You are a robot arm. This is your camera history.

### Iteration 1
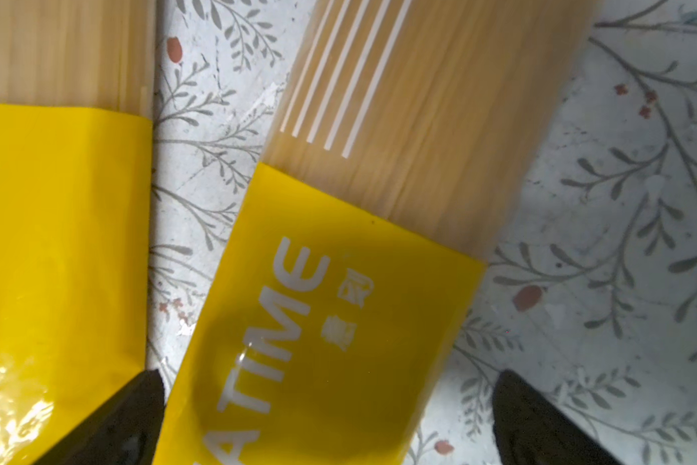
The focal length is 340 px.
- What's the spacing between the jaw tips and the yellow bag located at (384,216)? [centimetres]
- The fingertips are 4.8cm from the yellow bag located at (384,216).

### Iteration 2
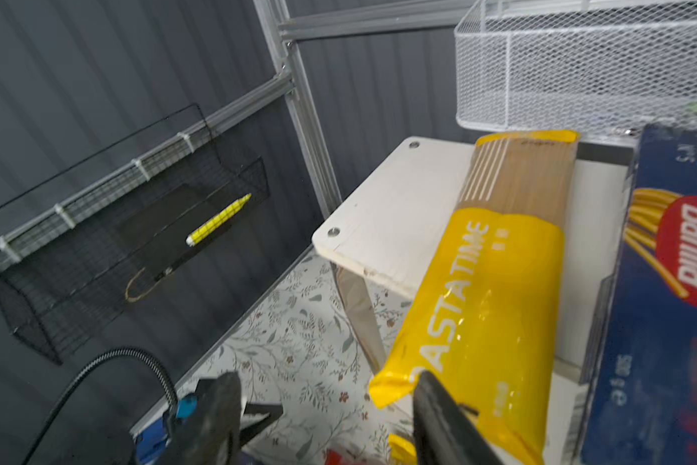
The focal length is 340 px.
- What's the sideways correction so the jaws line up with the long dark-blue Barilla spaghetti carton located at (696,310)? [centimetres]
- That's 17.7cm to the right.

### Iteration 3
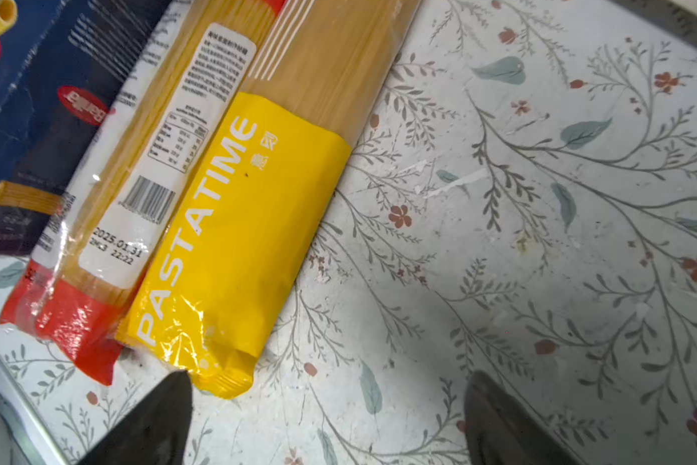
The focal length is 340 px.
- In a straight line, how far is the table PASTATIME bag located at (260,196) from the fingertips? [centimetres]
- About 11.6cm straight-line.

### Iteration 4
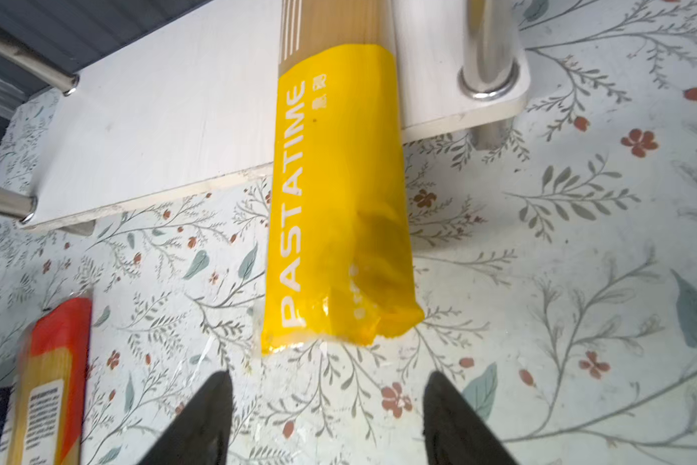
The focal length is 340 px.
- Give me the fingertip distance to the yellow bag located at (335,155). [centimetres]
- The fingertips are 10.9cm from the yellow bag located at (335,155).

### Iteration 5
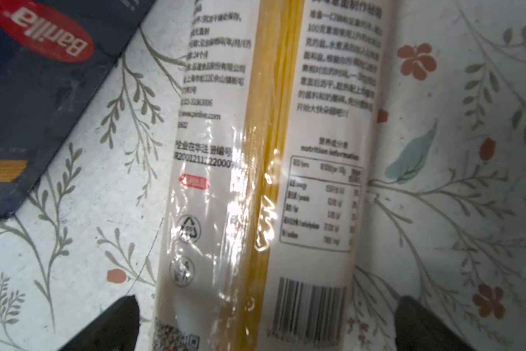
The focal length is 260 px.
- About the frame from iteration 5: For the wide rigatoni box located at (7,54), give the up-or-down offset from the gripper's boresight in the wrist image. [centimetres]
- Estimate: 7.8cm up.
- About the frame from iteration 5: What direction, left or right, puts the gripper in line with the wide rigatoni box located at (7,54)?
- Looks like left.
